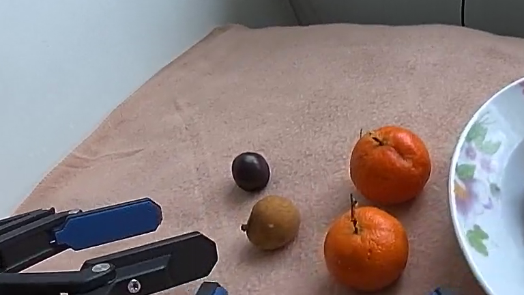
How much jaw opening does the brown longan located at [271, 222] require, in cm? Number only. 2.6
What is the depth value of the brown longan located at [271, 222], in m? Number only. 0.209
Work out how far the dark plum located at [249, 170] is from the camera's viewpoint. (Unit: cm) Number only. 25.2
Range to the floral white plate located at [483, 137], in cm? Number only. 19.1
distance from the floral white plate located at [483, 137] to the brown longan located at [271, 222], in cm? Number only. 11.2
